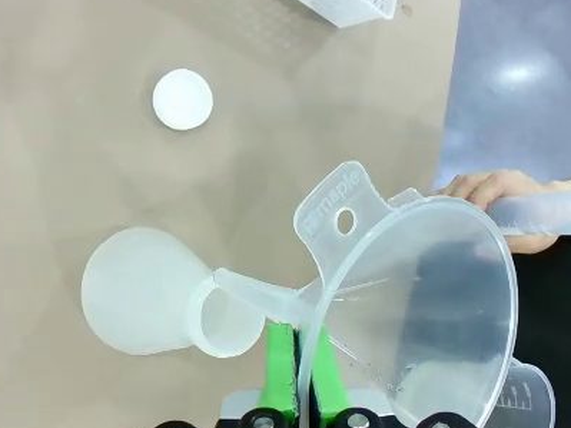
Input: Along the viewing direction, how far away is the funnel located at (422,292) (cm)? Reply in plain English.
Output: The camera sees the funnel located at (422,292) at a depth of 18.8 cm.
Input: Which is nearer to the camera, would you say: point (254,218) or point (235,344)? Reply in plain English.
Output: Looking at point (254,218) and point (235,344), the camera sits closer to point (235,344).
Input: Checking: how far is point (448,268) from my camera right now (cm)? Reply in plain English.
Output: The estimated depth of point (448,268) from the camera is 17.8 cm.
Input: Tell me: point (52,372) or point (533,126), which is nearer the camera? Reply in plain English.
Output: In the depth comparison of point (52,372) and point (533,126), the closer one is point (52,372).
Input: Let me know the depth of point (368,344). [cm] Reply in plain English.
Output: Point (368,344) has a depth from the camera of 19.8 cm.
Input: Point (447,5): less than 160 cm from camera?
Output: yes
